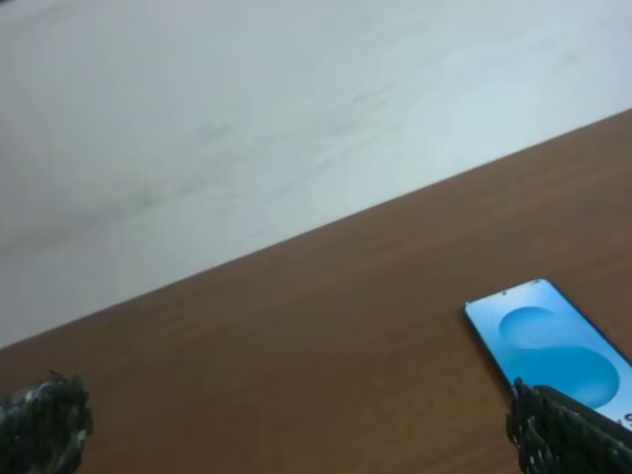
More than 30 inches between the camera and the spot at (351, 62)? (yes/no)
No

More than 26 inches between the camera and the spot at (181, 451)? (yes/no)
No

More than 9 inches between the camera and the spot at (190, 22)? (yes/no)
Yes

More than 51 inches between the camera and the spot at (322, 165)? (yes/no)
No

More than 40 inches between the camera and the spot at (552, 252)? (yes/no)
No

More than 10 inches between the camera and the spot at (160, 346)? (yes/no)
Yes

